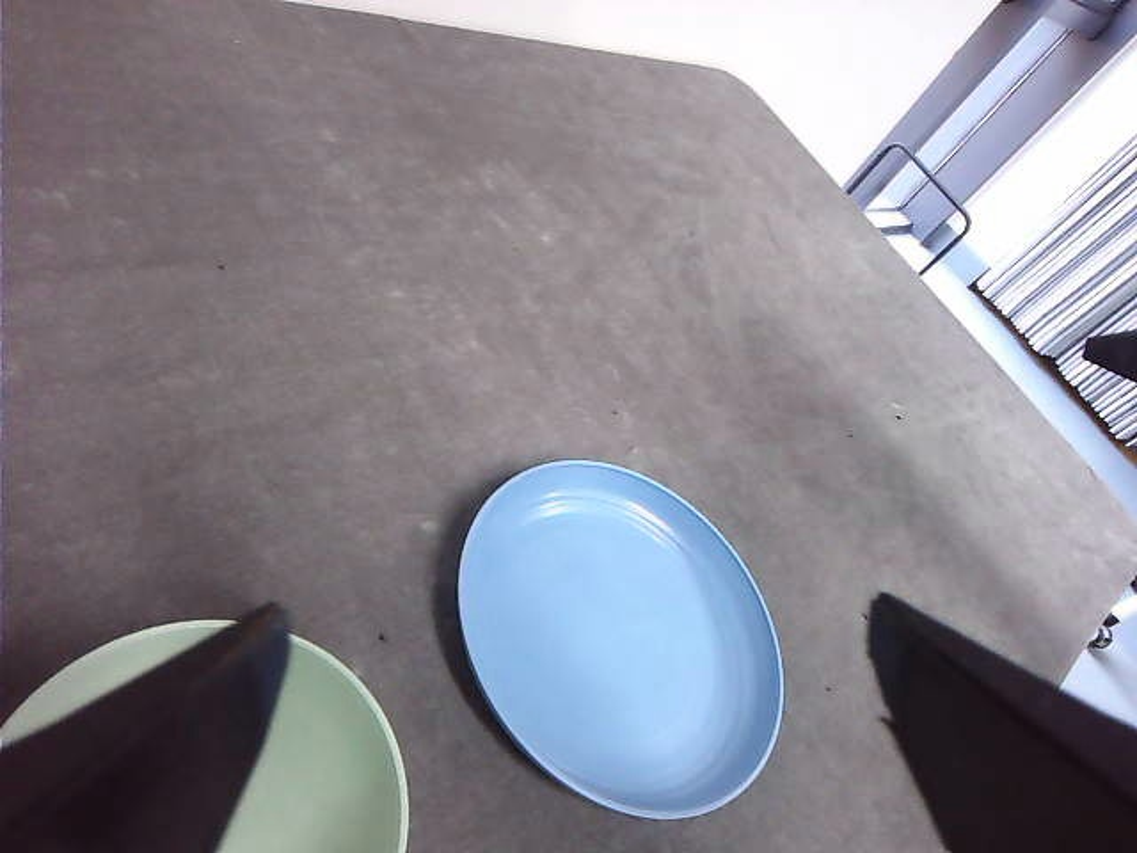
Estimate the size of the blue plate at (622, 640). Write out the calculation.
Real span ~ 19.7 cm
Edges: (513, 478), (727, 800)
Span in pixels = sqrt((727 - 513)**2 + (800 - 478)**2) = 387 px
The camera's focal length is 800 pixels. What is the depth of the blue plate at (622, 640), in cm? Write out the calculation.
Depth = focal length * real span / span in pixels = 800 * 19.7 / 387 = 40.7 cm
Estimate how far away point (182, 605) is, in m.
0.350
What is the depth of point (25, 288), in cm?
40.2
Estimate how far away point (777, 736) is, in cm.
46.6
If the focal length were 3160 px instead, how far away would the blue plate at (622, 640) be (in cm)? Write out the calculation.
Depth = focal length * real span / span in pixels = 3160 * 19.7 / 387 = 160.9 cm
